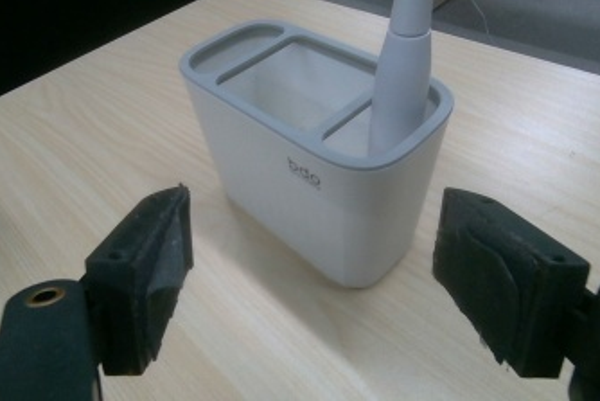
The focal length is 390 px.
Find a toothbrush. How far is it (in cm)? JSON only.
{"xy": [403, 67], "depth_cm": 15.7}
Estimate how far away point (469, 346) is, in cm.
21.5
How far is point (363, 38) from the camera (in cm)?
45.1
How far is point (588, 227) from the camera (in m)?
0.255
